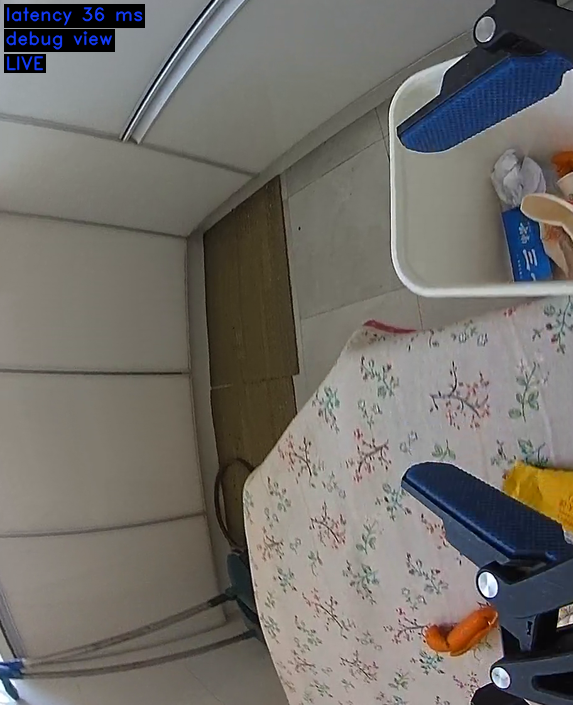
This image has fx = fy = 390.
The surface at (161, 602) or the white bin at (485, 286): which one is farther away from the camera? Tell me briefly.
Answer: That's the surface at (161, 602).
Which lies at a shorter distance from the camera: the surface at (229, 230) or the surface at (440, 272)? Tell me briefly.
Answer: Looks like the surface at (440, 272).
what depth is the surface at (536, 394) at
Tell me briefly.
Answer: Its depth is about 23.7 cm.
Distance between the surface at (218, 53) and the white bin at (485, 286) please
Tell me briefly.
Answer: The distance is about 49.5 cm.
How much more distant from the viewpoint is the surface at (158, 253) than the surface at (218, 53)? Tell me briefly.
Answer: Looks like 60.9 cm.
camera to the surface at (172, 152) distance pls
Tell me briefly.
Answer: I'd say 67.9 cm.
